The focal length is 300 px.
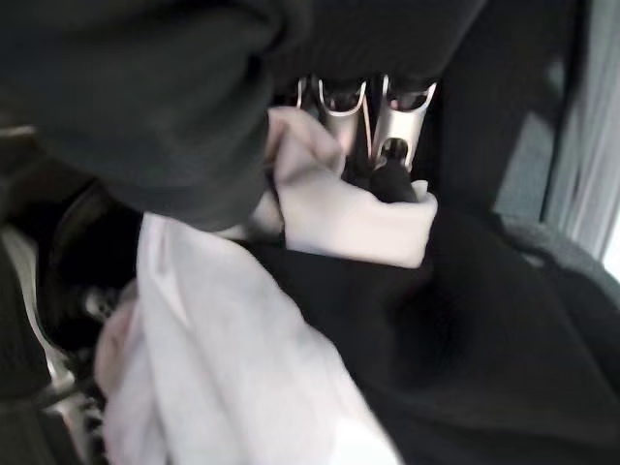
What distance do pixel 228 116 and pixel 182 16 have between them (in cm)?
1.6

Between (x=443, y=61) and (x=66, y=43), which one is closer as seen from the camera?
(x=66, y=43)

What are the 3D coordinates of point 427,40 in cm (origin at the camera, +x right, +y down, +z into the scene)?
(2.6, -4.1, 6.1)

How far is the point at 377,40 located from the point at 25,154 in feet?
0.643

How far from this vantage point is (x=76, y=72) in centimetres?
4.0

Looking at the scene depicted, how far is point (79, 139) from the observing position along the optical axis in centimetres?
5.0

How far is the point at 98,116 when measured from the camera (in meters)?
0.046

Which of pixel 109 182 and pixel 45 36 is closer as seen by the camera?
pixel 45 36

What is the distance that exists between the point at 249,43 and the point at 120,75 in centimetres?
2.0

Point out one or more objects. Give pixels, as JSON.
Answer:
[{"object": "white cloth", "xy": [340, 213]}]

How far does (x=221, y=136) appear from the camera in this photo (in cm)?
5.5

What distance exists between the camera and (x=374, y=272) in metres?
0.084

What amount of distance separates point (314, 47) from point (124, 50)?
37mm

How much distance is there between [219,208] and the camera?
6.9 centimetres

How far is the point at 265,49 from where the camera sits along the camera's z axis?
2.17 inches

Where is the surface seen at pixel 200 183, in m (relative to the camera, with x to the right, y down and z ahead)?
(-0.019, -0.013, 0.061)

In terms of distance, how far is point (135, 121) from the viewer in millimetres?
48
